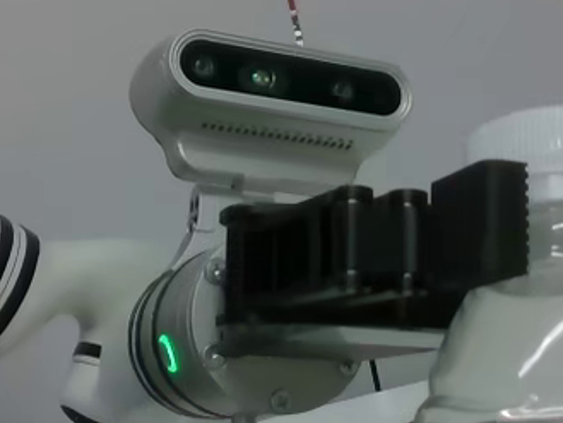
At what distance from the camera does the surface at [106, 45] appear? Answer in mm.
698

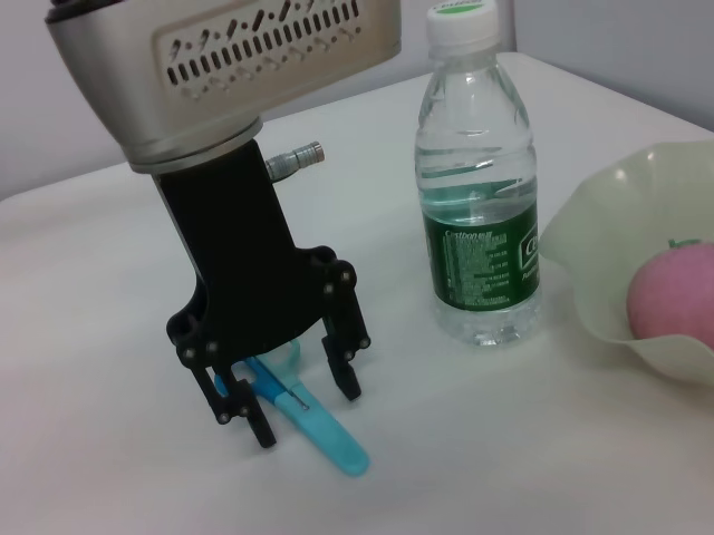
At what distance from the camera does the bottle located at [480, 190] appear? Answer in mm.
322

